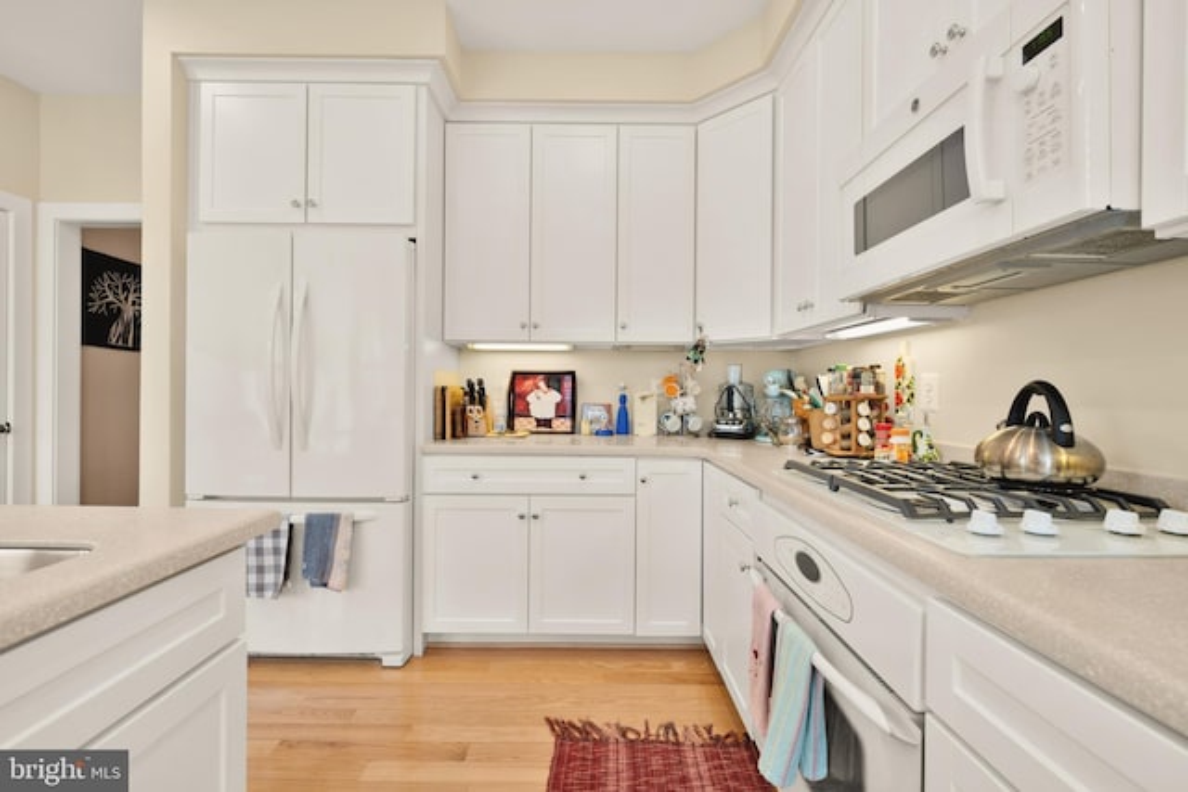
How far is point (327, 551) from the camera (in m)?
2.359
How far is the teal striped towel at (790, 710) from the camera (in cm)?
114.6
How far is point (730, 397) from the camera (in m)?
2.998
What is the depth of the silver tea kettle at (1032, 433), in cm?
117.2
